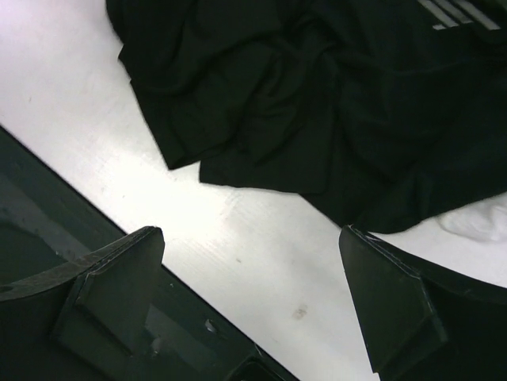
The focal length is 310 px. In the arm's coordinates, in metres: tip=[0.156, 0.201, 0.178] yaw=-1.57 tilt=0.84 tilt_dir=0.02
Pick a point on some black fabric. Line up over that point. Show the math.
Black fabric: pixel (360, 106)
Spot straight below the gripper: (251, 202)
Error right in the picture ≈ 0.098 m
Error up in the picture ≈ 0.090 m
Picture right, in the arm's axes = (cos(yaw), sin(yaw)) = (cos(-1.57), sin(-1.57)) = (0.001, -1.000)
Picture up, in the arm's axes = (-sin(yaw), cos(yaw)) = (1.000, 0.001)
Move = error right · picture right + error up · picture up = 0.098 · (0.001, -1.000) + 0.090 · (1.000, 0.001) = (0.090, -0.098) m
Target = tip + move = (0.156, 0.201) + (0.090, -0.098) = (0.246, 0.103) m
Distance to move = √(0.090² + (-0.098)²) = 0.133 m
Lined up already (within 0.02 m)? 0.133 ≥ 0.02, so no
